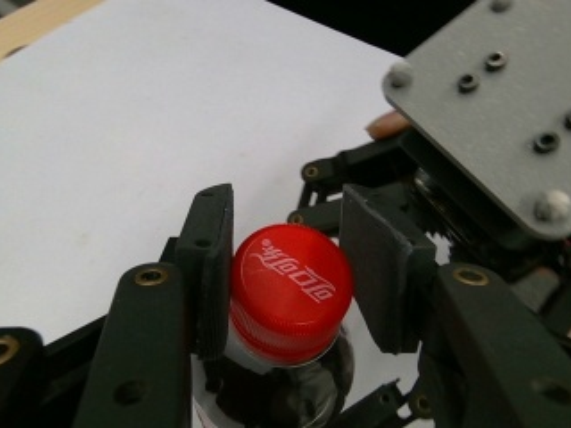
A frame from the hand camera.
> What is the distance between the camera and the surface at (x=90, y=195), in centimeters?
Roughly 30.4 centimeters.
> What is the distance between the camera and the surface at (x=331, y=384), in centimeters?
Roughly 12.7 centimeters.
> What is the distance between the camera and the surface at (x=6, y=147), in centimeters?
Roughly 31.5 centimeters.
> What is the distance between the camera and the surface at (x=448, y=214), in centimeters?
Roughly 14.0 centimeters.
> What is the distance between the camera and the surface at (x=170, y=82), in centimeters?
Roughly 38.9 centimeters.
